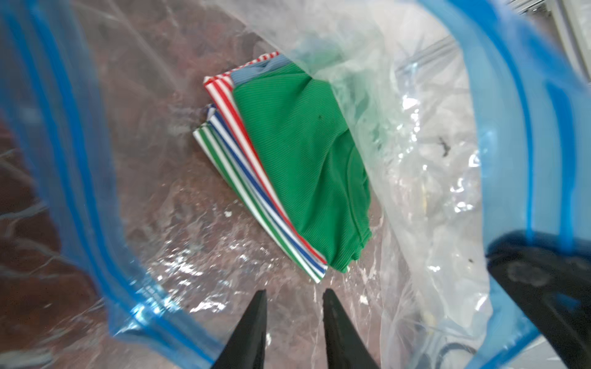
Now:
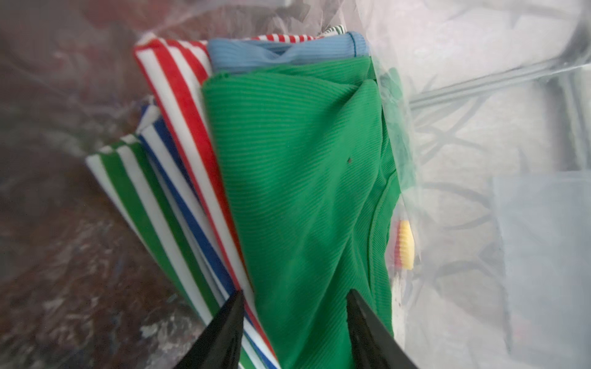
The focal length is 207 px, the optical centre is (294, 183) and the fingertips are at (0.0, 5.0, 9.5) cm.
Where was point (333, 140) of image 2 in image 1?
[301, 105]
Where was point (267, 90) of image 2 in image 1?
[260, 86]
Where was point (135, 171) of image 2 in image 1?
[210, 137]
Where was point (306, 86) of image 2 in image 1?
[280, 79]
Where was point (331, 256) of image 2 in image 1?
[316, 165]
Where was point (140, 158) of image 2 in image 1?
[211, 130]
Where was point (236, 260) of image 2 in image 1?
[262, 173]
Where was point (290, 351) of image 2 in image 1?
[300, 220]
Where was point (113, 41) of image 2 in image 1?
[189, 82]
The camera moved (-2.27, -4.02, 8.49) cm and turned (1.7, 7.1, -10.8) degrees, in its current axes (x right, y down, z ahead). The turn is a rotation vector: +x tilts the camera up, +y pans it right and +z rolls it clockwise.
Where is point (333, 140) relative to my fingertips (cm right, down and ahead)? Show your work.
Match in image 1: (301, 105)
Lens distortion: small
With the camera's turn undone = (301, 105) rotated by (-1.7, -7.1, 10.8) degrees = (289, 112)
Parallax in x = 289 − 333 = -44 px
Pixels from centre = 289 − 294 = -5 px
Depth = (focal length × move right − pixels from centre × move ahead) / parallax = (207 × (-2.27) − (-5) × 8.49) / (-44) = (-469.89 − (-42.45)) / (-44) = -427.44 / (-44) = 9.7 cm
Right of the camera = (x − centre x) × depth / focal length = (333 − 294) × 9.7 / 207 = 1.8 cm
Down from the camera = (y − centre y) × depth / focal length = (140 − 183) × 9.7 / 207 = -2.0 cm
Offset = (right, down, depth) − fingertips = (1.8, -2.0, 9.7) − (0.0, 5.0, 9.5) = (1.8, -7.0, 0.2) cm
Between the fingers? no
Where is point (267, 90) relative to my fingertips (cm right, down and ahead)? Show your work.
Match in image 1: (260, 86)
Lens distortion: small, but non-square pixels can throw off triangulation
Depth ≈ 7.8 cm
Right of the camera ≈ -1.0 cm
Down from the camera ≈ -3.3 cm
Offset = (right, down, depth) − fingertips = (-1.0, -3.3, 7.8) − (0.0, 5.0, 9.5) = (-1.0, -8.3, -1.7) cm
Between the fingers? no
